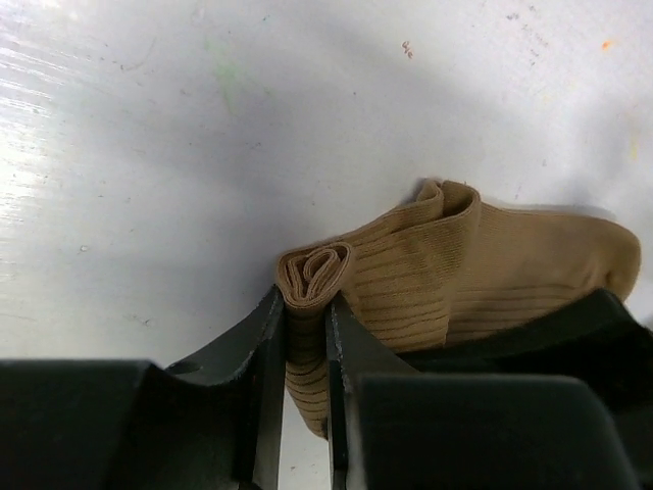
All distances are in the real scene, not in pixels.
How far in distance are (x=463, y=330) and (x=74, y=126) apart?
0.603ft

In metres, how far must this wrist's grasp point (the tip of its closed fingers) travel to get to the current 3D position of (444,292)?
0.070

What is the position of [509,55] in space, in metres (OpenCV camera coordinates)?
(0.073, -0.076, 0.157)

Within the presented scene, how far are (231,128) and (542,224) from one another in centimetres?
16.1

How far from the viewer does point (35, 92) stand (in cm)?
10.0

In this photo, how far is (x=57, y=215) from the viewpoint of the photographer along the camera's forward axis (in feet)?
0.373

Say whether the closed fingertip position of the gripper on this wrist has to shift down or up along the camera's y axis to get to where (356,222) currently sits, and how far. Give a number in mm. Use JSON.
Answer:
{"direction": "up", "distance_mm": 28}

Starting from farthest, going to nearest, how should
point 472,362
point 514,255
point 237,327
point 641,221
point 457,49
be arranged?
point 641,221
point 514,255
point 472,362
point 457,49
point 237,327

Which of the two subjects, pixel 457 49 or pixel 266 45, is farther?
pixel 457 49

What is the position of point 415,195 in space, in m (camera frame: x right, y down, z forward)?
(0.038, -0.022, 0.166)

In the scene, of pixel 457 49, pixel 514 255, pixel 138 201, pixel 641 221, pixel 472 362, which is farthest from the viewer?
pixel 641 221

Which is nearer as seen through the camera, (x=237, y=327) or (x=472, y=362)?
(x=237, y=327)

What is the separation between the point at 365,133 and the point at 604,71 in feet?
0.418

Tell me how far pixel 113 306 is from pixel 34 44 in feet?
0.255

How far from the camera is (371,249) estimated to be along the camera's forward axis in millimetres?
163

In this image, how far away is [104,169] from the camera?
11.4cm

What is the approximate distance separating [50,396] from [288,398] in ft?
0.530

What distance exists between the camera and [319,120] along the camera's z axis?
0.135m

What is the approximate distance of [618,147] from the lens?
21.1 cm

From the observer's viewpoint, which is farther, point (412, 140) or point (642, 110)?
point (642, 110)

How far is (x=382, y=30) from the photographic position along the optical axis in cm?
13.1

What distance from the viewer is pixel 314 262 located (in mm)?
148

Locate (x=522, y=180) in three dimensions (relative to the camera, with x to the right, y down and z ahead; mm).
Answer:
(95, -32, 190)

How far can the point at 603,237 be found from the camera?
0.221 m

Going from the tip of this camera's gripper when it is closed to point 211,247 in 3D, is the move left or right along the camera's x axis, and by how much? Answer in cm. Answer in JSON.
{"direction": "left", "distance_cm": 3.3}

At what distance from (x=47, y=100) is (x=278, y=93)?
63 mm

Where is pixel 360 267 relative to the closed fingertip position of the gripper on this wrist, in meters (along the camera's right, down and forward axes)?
(0.020, -0.009, 0.014)
